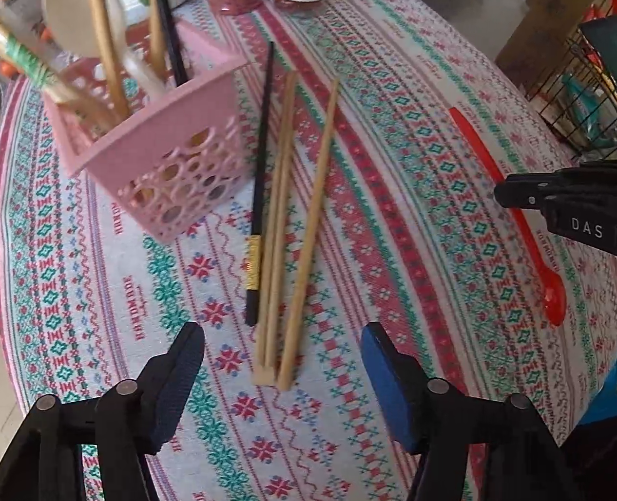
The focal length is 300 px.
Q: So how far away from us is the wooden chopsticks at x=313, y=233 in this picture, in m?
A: 0.184
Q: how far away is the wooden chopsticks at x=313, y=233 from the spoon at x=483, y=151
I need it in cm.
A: 18.4
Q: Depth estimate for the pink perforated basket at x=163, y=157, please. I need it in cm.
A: 11.1
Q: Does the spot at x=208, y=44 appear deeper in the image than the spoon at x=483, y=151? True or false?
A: False
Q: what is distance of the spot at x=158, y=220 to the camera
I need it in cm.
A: 14.7
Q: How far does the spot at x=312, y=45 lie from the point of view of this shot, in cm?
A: 24.8
